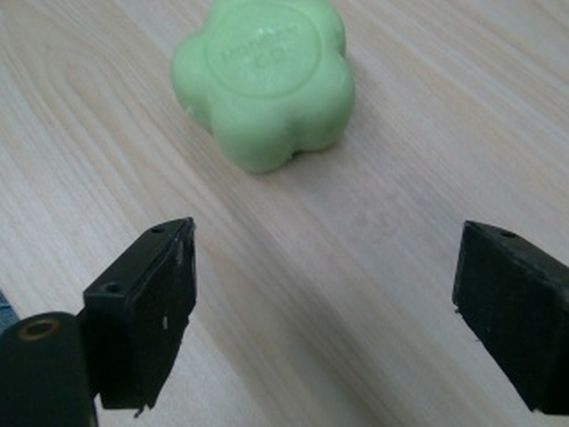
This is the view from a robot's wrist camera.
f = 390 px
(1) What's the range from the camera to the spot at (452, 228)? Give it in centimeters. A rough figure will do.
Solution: about 15 centimeters
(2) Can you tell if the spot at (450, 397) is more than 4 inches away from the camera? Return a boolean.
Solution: true
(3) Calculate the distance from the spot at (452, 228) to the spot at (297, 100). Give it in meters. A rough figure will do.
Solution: about 0.08 meters
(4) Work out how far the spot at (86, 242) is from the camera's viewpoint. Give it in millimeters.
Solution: about 147 millimeters
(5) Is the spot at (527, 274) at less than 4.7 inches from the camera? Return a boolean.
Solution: true
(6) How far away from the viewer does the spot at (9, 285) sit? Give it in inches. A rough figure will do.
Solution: about 6 inches
